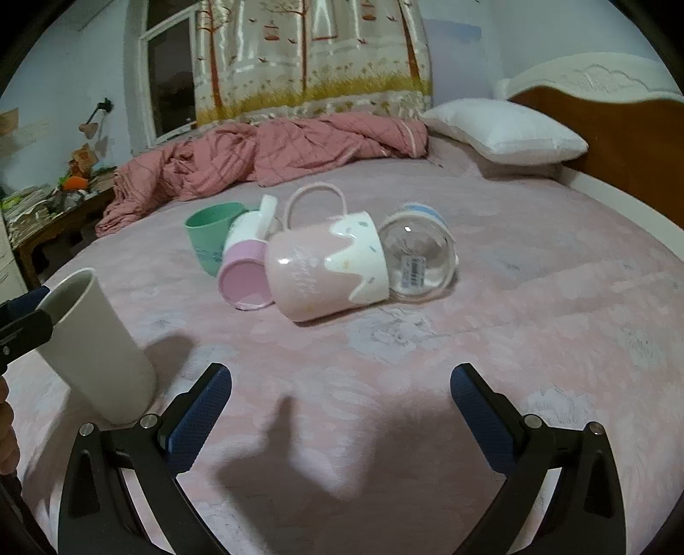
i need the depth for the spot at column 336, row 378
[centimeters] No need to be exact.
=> 17
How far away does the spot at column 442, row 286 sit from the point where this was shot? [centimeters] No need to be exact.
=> 23
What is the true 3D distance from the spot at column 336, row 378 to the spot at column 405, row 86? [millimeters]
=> 1276
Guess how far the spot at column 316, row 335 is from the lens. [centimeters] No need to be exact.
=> 21
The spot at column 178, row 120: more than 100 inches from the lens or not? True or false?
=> false
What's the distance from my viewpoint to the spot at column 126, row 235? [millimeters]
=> 659
